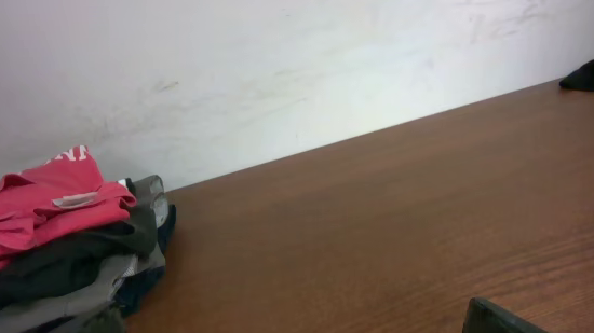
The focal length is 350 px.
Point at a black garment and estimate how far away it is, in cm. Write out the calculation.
Position in the image: (52, 269)
Opposite edges: (42, 245), (62, 294)
Size in the image = sqrt((62 - 42)^2 + (294 - 245)^2) = 53 px
True size: about 4.9 cm
Distance = focal length * true size / size in the image = 350 * 4.9 / 53 = 32.4 cm
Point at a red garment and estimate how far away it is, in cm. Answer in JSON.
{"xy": [26, 213], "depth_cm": 32.4}
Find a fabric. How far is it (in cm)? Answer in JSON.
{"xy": [21, 317], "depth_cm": 30.3}
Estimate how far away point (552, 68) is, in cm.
68.0
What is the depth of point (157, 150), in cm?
57.6
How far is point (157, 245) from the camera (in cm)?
40.0
